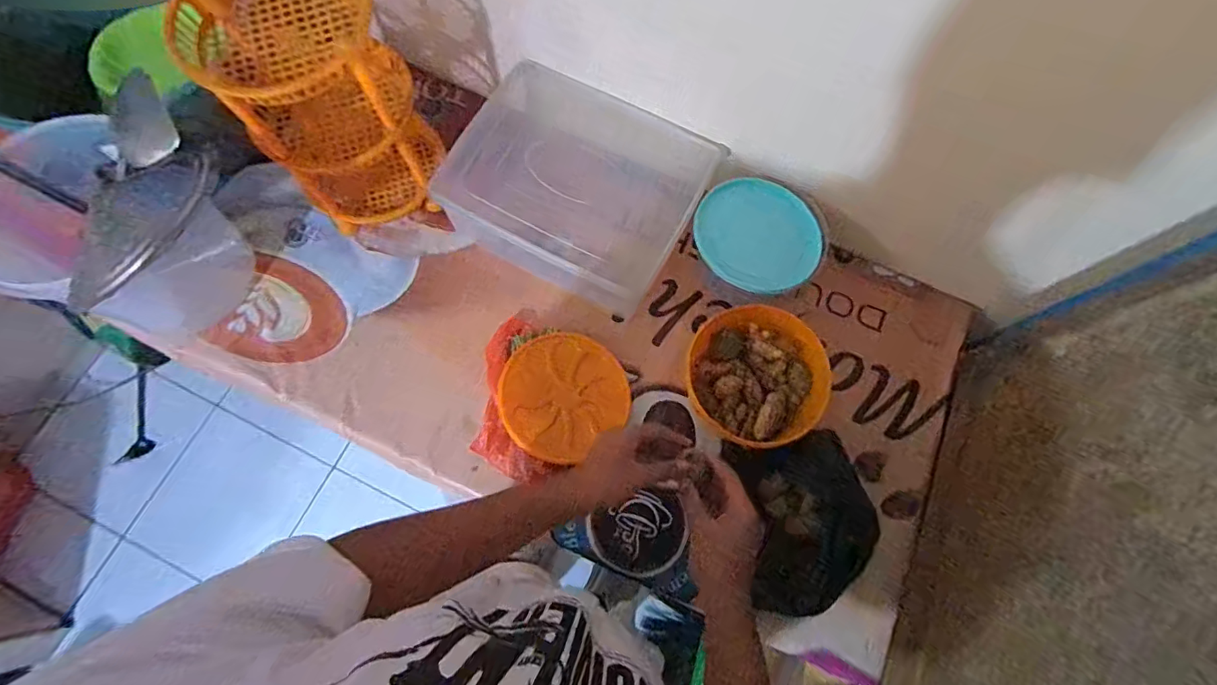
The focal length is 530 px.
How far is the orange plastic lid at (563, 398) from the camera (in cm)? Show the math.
Endpoints: (495, 398), (631, 398)
Physical size ≈ 20.2 cm
Size in the image = 631 − 495 = 136 px
Depth = focal length × physical size ÷ size in the image = 530 × 20.2 ÷ 136 = 78.7 cm
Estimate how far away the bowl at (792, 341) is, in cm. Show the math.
Endpoints: (685, 376), (832, 376)
Physical size ≈ 21.3 cm
Size in the image = 832 − 685 = 147 px
Depth = focal length × physical size ÷ size in the image = 530 × 21.3 ÷ 147 = 76.8 cm
